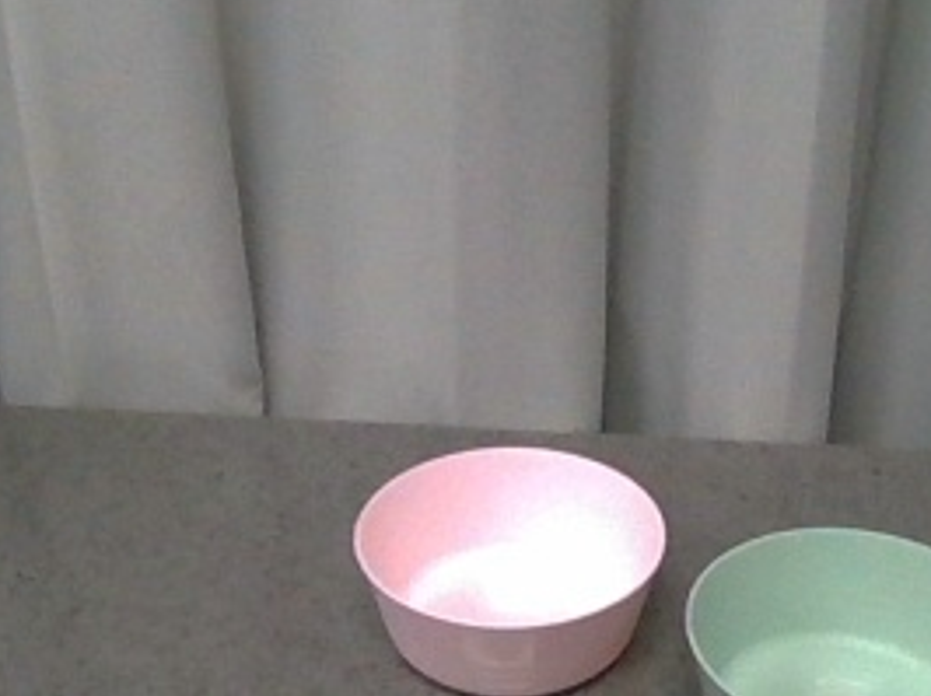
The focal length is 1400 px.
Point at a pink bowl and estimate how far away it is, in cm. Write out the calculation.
Pixel: (509, 561)
Edge pixels: (365, 573), (652, 573)
Size in pixels = 652 - 365 = 287 px
Physical size: about 11.2 cm
Distance = focal length * physical size / size in pixels = 1400 * 11.2 / 287 = 54.6 cm
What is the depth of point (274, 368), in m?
0.708
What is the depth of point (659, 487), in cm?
65.3
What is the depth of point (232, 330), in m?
0.686
